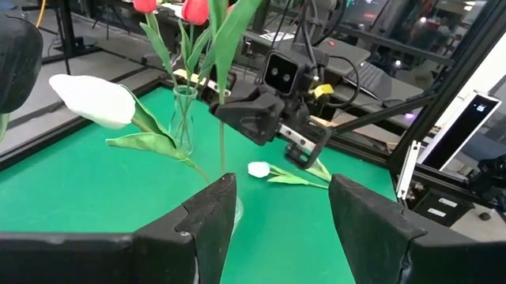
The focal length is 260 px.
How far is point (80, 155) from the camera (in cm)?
47.4
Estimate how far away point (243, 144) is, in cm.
63.7
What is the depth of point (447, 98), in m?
0.571
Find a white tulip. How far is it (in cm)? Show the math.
Location: (258, 168)
Edges: (248, 170), (269, 170)
Apparent size = 269 − 248 = 21 px
Physical size ≈ 4.8 cm
Distance from the camera = focal length × physical size / apparent size = 260 × 4.8 / 21 = 59.4 cm
